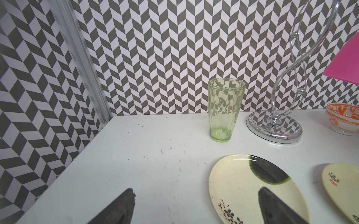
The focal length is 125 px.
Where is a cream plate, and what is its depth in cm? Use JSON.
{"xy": [238, 186], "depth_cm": 23.4}
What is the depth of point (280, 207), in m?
0.071
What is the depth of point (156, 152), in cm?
31.3
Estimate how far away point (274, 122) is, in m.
0.380
